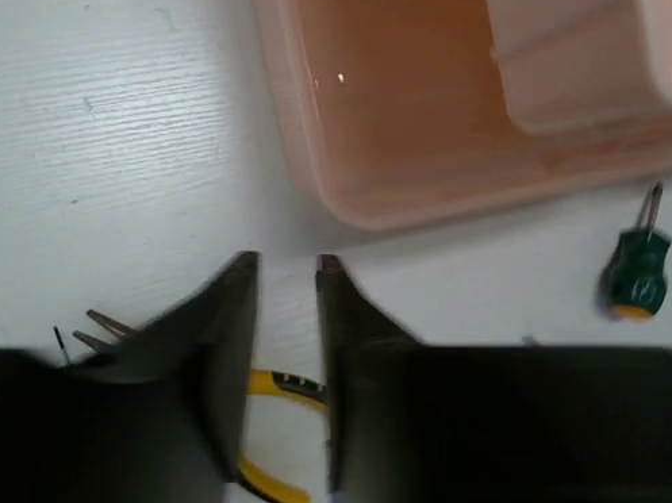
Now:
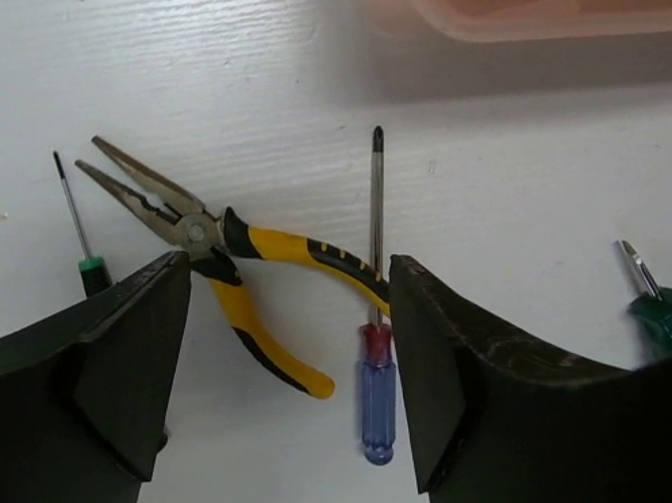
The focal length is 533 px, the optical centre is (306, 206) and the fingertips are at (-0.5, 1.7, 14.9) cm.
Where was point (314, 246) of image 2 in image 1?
[278, 378]
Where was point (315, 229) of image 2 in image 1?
[278, 361]
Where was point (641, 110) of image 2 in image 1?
[521, 229]
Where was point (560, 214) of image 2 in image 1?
[475, 320]
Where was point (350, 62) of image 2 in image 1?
[290, 224]
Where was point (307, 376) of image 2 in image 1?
[286, 493]
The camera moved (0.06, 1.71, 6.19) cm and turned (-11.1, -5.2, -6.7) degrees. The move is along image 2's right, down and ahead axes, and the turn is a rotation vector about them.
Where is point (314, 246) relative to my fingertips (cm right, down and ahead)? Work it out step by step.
Same point in image 1: (278, 378)
Lens distortion: small
With the camera's turn undone = (278, 378) rotated by (11.1, 5.2, 6.7) degrees = (313, 268)
Shift in y = 268 - 246 = 22 px
Pixels from centre = 268 - 206 = 62 px
Depth = (focal length × move down - pixels from centre × move ahead) / shift = (533 × 1.71 - 62 × 6.19) / 22 = (911.43 - 383.78) / 22 = 527.65 / 22 = 24.0 cm
Right of the camera = (x - centre x) × depth / focal length = (314 - 306) × 24.0 / 533 = 0.4 cm
Down from the camera = (y - centre y) × depth / focal length = (246 - 206) × 24.0 / 533 = 1.8 cm
From the fingertips = (right, down, depth) - fingertips = (0.4, 1.8, 24.0) - (-0.5, 1.7, 14.9) = (0.9, 0.1, 9.1) cm
Is that point where the fingertips would close? no
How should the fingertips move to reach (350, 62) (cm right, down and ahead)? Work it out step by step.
Same point in image 1: (290, 224)
Lens distortion: small
With the camera's turn undone = (290, 224) rotated by (11.1, 5.2, 6.7) degrees = (343, 121)
Shift in y = 121 - 62 = 59 px
Pixels from centre = 121 - 206 = -85 px
Depth = (focal length × move down - pixels from centre × move ahead) / shift = (533 × 1.71 - (-85) × 6.19) / 59 = (911.43 - (-526.15)) / 59 = 1437.58 / 59 = 24.4 cm
Right of the camera = (x - centre x) × depth / focal length = (350 - 306) × 24.4 / 533 = 2.0 cm
Down from the camera = (y - centre y) × depth / focal length = (62 - 206) × 24.4 / 533 = -6.6 cm
From the fingertips = (right, down, depth) - fingertips = (2.0, -6.6, 24.4) - (-0.5, 1.7, 14.9) = (2.5, -8.3, 9.5) cm
Is that point where the fingertips would close? no
